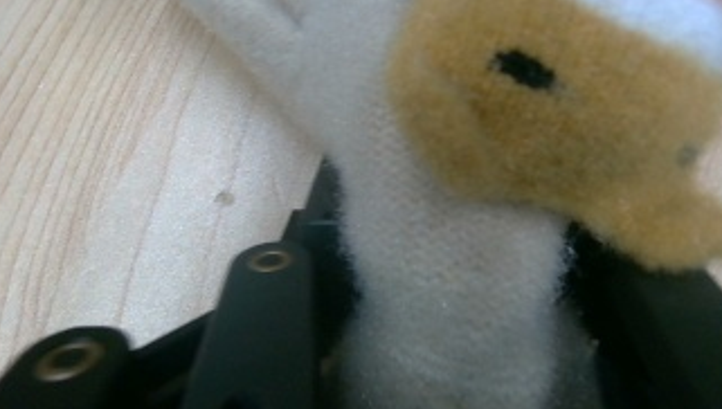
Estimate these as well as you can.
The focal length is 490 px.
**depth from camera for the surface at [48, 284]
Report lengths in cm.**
11.6

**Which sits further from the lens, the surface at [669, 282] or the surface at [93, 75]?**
surface at [93, 75]

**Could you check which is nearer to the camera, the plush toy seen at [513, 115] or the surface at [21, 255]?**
plush toy seen at [513, 115]

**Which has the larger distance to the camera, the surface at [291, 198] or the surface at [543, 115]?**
surface at [291, 198]

